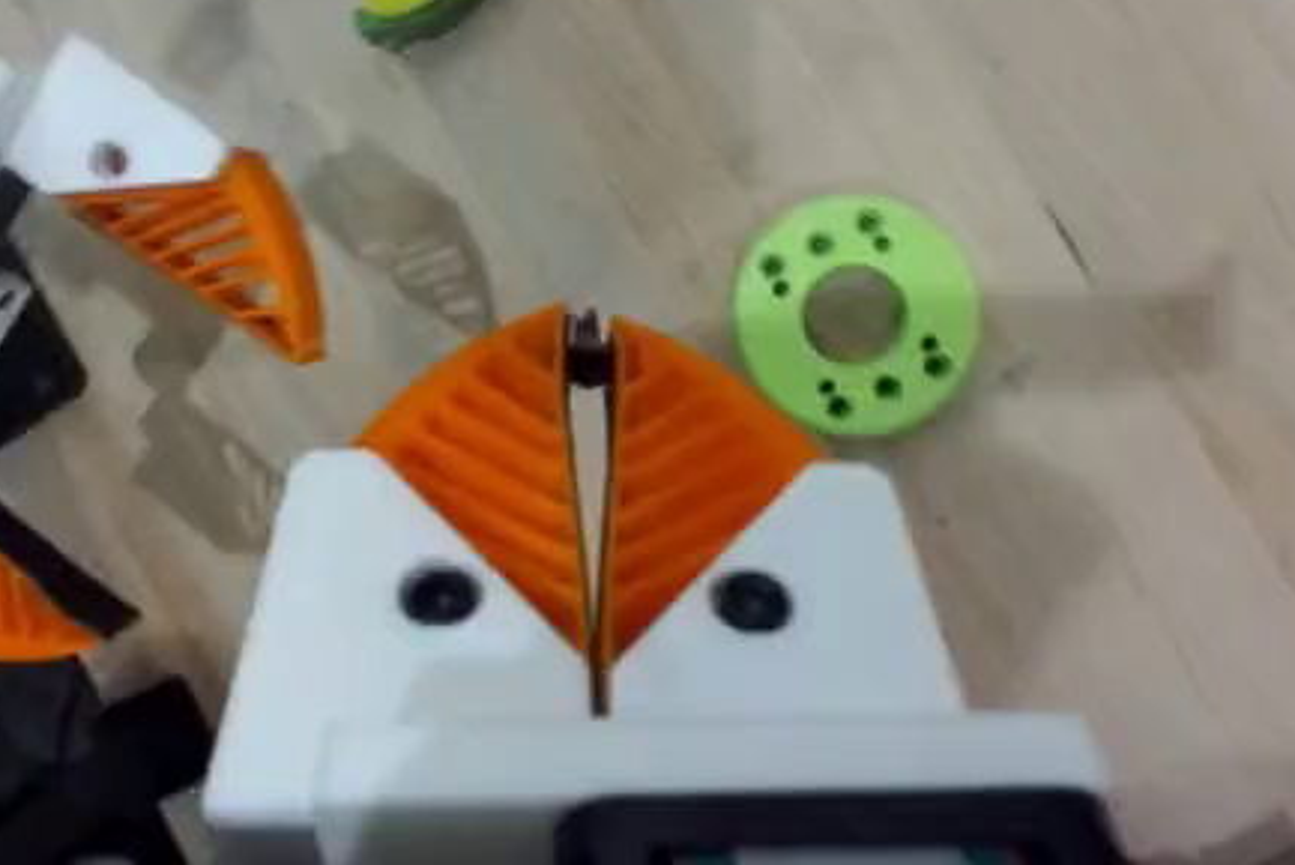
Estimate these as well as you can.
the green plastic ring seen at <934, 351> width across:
9 cm
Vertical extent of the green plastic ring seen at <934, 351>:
2 cm
